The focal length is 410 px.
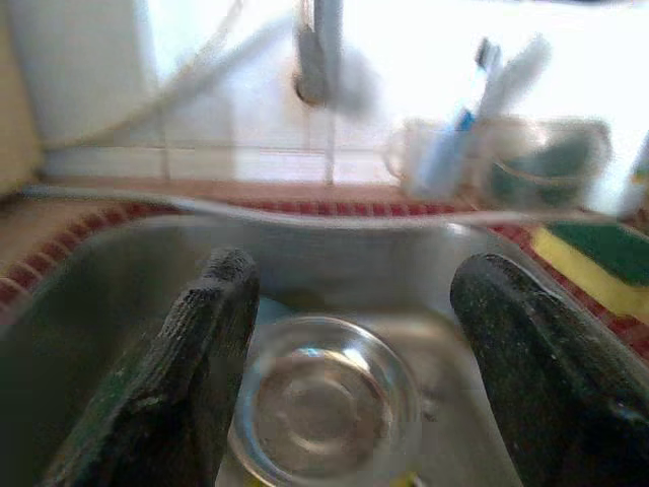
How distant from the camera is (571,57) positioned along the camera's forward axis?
44.2 cm

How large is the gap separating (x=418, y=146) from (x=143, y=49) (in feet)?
0.949

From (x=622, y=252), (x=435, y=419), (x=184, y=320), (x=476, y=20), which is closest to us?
(x=184, y=320)

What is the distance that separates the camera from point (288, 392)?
0.317 m

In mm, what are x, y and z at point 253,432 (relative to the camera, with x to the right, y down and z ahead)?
(-52, 135, 283)

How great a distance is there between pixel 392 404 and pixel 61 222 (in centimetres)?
30.7

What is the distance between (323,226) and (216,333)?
0.329 metres

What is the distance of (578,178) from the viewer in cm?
38.5

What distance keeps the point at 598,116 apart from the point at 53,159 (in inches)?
22.37

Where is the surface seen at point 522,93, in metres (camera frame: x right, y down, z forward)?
(0.216, -0.161, 0.453)

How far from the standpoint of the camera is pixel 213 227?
39.4 cm

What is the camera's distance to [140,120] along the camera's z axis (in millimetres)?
427

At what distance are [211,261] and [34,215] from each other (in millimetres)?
345

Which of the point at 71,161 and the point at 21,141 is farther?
the point at 71,161

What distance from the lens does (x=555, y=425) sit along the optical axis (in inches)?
2.50

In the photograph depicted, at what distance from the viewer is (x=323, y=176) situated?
47.4 centimetres

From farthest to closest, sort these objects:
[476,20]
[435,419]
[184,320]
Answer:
[476,20]
[435,419]
[184,320]

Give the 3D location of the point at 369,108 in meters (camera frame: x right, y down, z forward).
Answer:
(0.045, -0.143, 0.446)

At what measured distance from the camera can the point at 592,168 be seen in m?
0.421

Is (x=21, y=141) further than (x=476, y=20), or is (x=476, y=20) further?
(x=476, y=20)

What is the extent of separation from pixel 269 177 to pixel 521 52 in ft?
0.997

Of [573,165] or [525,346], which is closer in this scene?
[525,346]

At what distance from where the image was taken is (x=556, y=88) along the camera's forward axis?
1.489 ft
